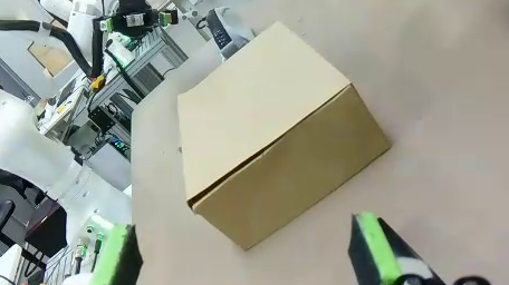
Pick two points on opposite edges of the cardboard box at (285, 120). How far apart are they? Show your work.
Actual size ≈ 17.9 cm
Edge pixels: (186, 194), (344, 77)
Size in pixels = √((344 − 186)² + (194 − 77)²) = 197 px
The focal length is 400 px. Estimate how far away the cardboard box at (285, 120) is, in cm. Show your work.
Depth = focal length × actual size / size in pixels = 400 × 17.9 / 197 = 36.3 cm
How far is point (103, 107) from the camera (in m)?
2.301
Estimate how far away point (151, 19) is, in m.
0.708
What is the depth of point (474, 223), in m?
0.251
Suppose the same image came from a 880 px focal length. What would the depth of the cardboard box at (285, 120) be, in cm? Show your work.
Depth = focal length × actual size / size in pixels = 880 × 17.9 / 197 = 80.0 cm
